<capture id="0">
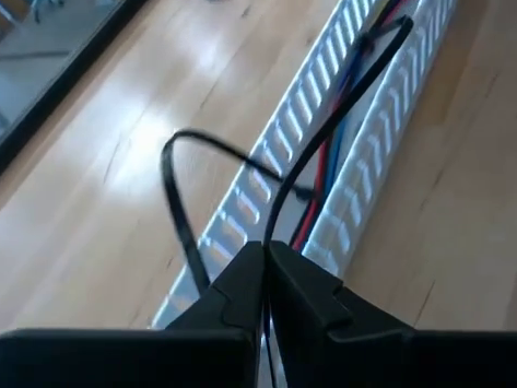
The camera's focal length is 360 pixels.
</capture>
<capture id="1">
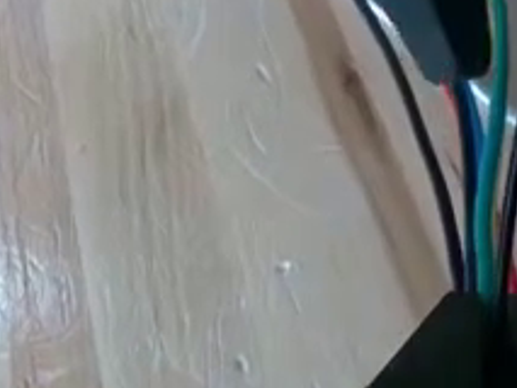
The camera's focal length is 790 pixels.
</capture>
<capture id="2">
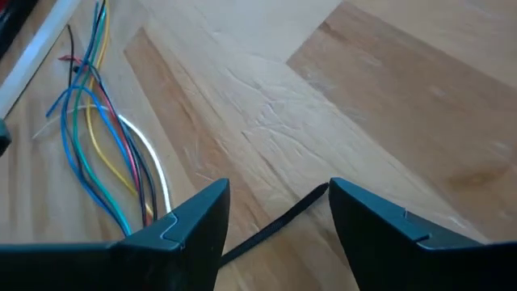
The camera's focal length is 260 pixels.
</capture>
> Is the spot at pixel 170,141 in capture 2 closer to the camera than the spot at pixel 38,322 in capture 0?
Yes
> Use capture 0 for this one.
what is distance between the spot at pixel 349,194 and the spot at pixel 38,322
Approx. 9 inches
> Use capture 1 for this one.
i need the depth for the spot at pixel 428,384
Approx. 3 inches
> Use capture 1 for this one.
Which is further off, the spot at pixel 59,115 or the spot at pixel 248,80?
The spot at pixel 59,115
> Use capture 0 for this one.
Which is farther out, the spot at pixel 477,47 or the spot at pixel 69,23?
The spot at pixel 69,23
